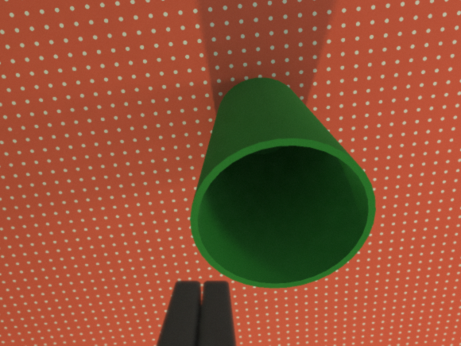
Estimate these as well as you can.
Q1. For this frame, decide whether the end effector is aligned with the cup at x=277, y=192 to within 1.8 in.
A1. No

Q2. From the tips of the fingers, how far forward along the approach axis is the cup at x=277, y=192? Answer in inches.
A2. I'd say 5.3 in.

